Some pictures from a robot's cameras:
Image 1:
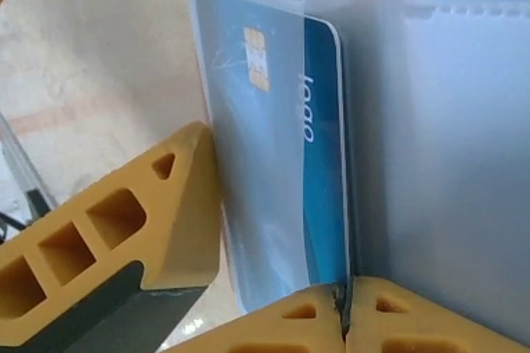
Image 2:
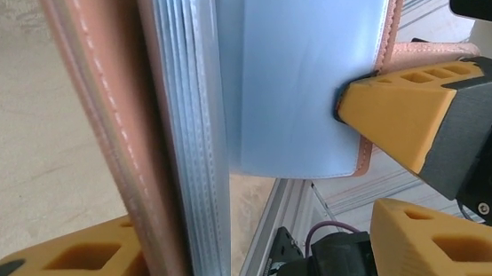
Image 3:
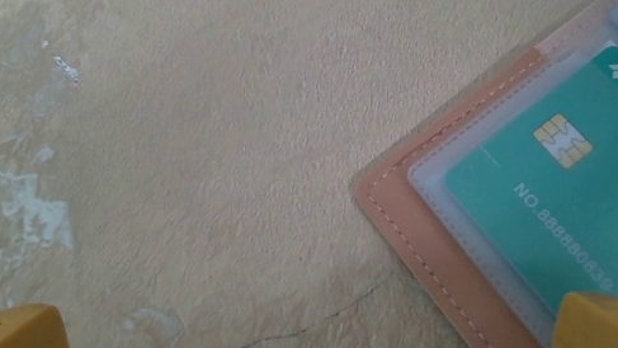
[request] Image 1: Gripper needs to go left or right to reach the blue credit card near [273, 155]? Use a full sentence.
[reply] To reach the blue credit card near [273, 155], the hand has to go left.
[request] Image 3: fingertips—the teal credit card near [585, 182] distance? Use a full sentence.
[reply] The distance from the fingertips to the teal credit card near [585, 182] is 7 cm.
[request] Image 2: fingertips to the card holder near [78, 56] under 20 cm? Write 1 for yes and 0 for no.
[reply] 1
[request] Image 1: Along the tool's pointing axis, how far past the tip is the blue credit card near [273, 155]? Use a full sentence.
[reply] Along the tool axis, the blue credit card near [273, 155] sits beyond the tool tip by 2 cm.
